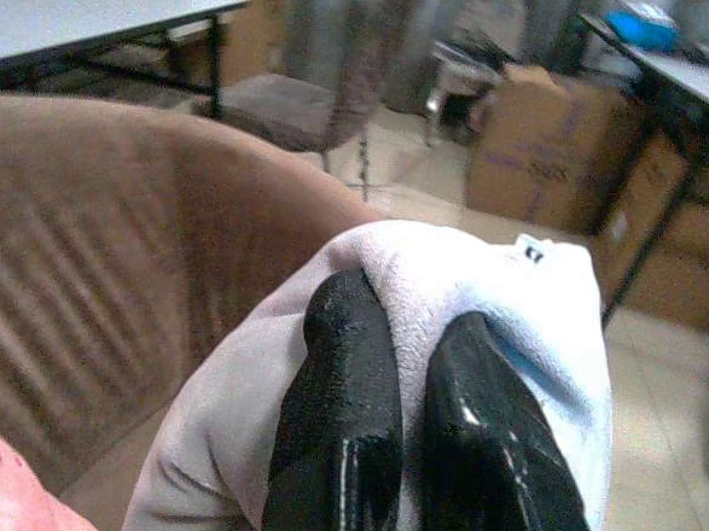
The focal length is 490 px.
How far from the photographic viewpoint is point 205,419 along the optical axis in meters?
0.116

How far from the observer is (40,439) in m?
0.497

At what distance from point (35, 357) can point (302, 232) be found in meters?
0.310

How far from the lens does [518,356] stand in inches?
3.54

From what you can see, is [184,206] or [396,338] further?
[184,206]

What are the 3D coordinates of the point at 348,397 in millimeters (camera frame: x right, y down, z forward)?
(-1, 17, 62)

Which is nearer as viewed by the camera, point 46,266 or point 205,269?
point 46,266

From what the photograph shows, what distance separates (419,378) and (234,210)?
55.8cm

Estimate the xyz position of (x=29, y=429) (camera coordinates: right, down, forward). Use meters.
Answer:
(-0.321, 0.162, 0.489)

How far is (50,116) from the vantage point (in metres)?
0.521

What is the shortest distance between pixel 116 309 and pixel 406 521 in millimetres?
547

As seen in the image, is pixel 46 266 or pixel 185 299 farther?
pixel 185 299

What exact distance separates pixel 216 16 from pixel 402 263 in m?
1.271

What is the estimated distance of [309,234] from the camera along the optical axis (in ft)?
2.010

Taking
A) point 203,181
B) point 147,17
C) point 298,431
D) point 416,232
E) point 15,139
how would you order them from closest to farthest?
point 298,431
point 416,232
point 15,139
point 203,181
point 147,17

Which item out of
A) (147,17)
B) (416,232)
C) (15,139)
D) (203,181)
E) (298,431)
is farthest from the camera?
(147,17)

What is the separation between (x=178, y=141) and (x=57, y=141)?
127 mm

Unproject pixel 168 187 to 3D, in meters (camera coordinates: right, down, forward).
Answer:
(-0.218, -0.091, 0.576)

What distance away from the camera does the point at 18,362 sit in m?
0.477

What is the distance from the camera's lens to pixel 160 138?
581 millimetres

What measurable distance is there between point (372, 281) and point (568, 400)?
1.79 inches

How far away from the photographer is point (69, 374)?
20.27 inches

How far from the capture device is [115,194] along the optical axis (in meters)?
0.537
